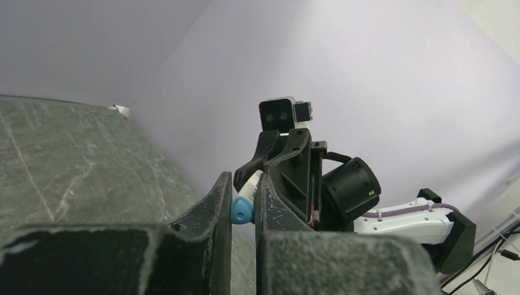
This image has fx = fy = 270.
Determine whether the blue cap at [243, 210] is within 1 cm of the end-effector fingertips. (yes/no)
No

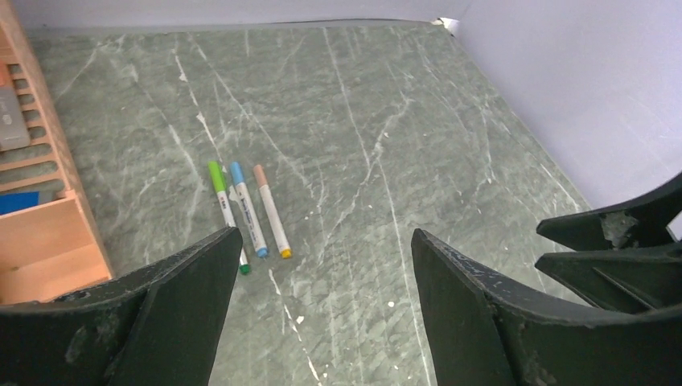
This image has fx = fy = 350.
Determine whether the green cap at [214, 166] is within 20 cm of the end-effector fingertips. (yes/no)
No

